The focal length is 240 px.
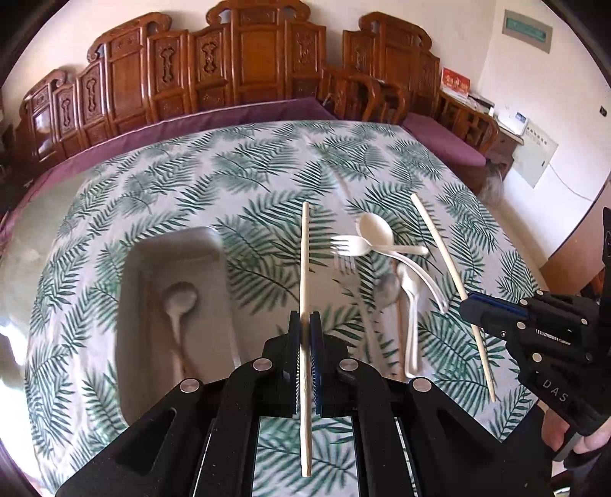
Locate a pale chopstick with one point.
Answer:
(304, 263)

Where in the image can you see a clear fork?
(345, 263)

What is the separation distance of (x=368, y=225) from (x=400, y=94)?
0.691 m

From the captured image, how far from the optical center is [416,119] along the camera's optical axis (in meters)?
1.014

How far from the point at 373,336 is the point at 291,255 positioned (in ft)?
0.458

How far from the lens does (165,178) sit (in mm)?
385

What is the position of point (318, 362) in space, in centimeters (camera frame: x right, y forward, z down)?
(0.5, 8.1, 3.8)

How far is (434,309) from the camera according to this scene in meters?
0.266

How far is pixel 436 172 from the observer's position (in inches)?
18.93

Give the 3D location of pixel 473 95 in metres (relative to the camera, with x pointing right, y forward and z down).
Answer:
(1.241, 1.062, -1.218)

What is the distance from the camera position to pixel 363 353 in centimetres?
23.0

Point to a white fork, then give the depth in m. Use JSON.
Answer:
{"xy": [349, 244], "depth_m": 0.278}

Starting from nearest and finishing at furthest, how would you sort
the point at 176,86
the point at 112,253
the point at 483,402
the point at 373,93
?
the point at 483,402 < the point at 112,253 < the point at 373,93 < the point at 176,86

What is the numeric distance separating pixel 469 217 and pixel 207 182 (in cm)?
51.6

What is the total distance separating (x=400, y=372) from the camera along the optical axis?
0.713ft

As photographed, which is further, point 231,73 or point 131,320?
point 231,73

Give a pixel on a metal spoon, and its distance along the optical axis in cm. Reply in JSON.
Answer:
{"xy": [386, 288], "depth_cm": 27.9}

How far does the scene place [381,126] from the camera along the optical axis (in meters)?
0.619

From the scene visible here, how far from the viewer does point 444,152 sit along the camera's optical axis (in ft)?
2.680

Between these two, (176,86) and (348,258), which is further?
(176,86)

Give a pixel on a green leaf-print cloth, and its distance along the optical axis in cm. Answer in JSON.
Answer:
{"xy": [248, 179], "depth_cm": 38.8}

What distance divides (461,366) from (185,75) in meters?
1.411

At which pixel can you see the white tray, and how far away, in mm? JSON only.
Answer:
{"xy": [131, 306], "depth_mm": 202}
